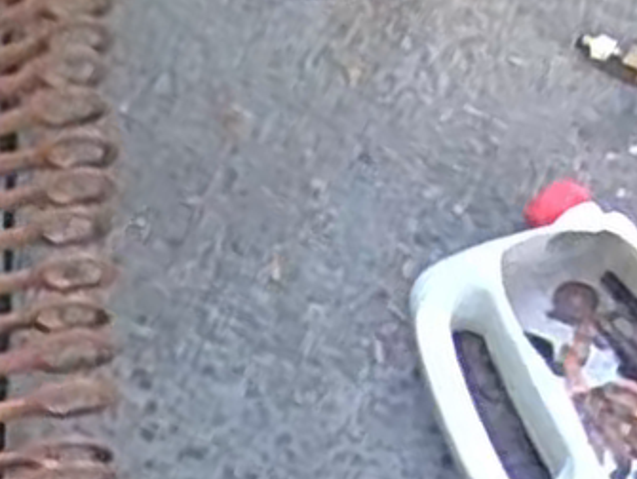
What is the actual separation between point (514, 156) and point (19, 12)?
52.4 cm

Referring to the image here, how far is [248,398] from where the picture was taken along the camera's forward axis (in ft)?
2.854

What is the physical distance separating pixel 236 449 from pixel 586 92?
35.4 centimetres

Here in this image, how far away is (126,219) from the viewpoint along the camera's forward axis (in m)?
0.939

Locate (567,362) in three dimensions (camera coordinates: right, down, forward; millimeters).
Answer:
(159, 78, 853)

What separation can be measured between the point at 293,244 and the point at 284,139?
8.5 centimetres

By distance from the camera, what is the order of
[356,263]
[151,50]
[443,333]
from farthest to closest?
1. [151,50]
2. [356,263]
3. [443,333]

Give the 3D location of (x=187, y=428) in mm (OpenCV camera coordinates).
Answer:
(-83, 120, 862)

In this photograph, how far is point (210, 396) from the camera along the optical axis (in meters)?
0.873

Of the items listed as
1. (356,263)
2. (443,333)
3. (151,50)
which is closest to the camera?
(443,333)

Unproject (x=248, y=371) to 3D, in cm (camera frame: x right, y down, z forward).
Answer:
(-4.5, 8.6, 87.9)

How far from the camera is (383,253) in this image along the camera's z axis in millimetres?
910

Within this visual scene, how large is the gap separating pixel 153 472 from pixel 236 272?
148 millimetres

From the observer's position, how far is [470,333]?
2.806 ft

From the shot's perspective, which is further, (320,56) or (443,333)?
(320,56)

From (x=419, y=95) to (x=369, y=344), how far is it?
19.7cm

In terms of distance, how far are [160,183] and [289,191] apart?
0.092 metres

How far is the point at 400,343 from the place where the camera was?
87.2 cm

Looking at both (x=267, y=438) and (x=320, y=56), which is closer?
(x=267, y=438)

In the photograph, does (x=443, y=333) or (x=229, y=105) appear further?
(x=229, y=105)

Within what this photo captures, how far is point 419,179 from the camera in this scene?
93.4 centimetres

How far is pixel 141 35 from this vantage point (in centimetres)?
101.0

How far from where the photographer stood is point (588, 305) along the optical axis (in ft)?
2.844
